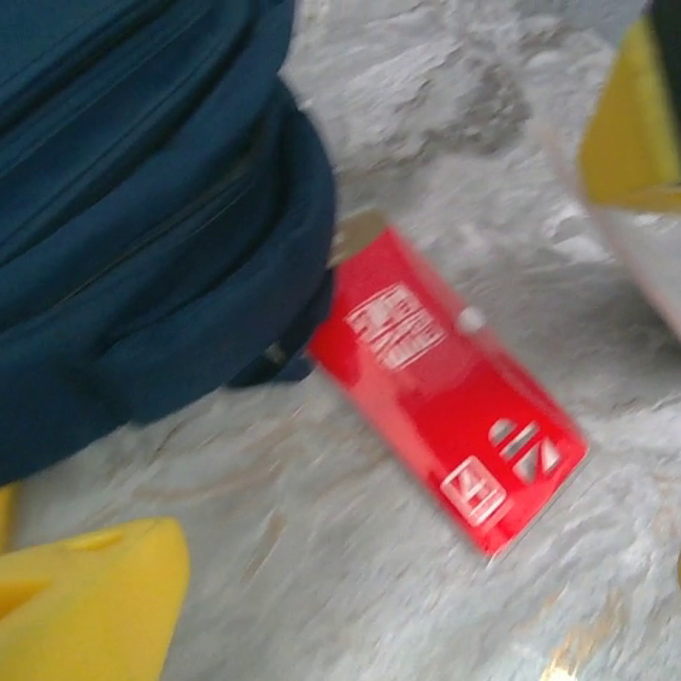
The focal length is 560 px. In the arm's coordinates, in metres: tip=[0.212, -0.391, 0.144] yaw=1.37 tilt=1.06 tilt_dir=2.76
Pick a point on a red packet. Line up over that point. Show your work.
Red packet: pixel (446, 406)
Where the gripper would land: (322, 632)
Offset right in the picture: about 0.043 m
Offset up in the picture: about 0.089 m
Picture right, in the arm's axes = (cos(yaw), sin(yaw)) = (cos(1.37), sin(1.37)) = (0.199, 0.980)
Picture up, in the arm's axes = (-sin(yaw), cos(yaw)) = (-0.980, 0.199)
Move = offset right * picture right + offset up * picture up = 0.043 * (0.199, 0.980) + 0.089 * (-0.980, 0.199) = (-0.079, 0.060) m
Goal = tip + move = (0.212, -0.391) + (-0.079, 0.060) = (0.133, -0.331) m
Distance to move = sqrt((-0.079)^2 + 0.060^2) = 0.099 m
Lined up already (within 0.02 m)? 0.099 >= 0.02, so no
